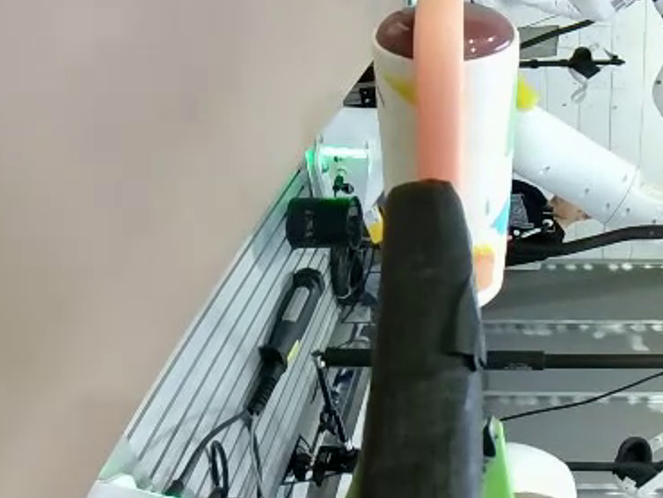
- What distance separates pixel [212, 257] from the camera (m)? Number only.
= 0.459
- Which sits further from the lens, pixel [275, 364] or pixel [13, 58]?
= pixel [275, 364]
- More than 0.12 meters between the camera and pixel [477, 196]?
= Yes
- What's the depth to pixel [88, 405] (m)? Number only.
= 0.318
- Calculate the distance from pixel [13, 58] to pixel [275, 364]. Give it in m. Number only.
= 0.677
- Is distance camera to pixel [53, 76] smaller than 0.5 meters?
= Yes
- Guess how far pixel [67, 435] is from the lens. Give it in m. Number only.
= 0.299
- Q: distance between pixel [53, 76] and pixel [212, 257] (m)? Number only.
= 0.198
